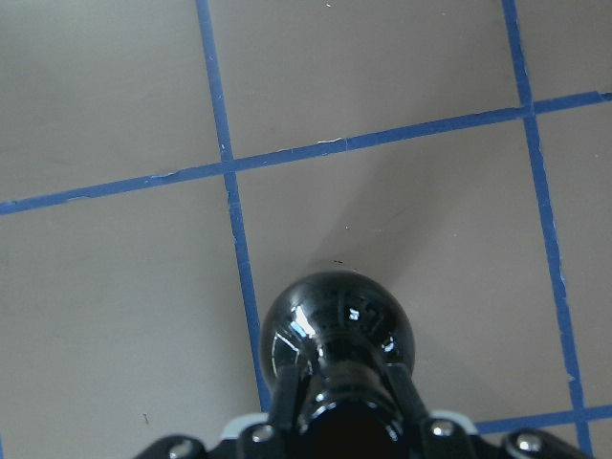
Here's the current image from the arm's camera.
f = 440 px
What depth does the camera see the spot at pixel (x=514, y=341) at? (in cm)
~34.2 centimetres
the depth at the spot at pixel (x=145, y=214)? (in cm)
~36.9 centimetres
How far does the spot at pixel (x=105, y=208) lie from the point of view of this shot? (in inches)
~14.6 inches
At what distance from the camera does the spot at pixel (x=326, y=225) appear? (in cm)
~35.5 centimetres
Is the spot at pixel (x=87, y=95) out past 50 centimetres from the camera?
No
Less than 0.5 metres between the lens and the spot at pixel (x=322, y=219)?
Yes
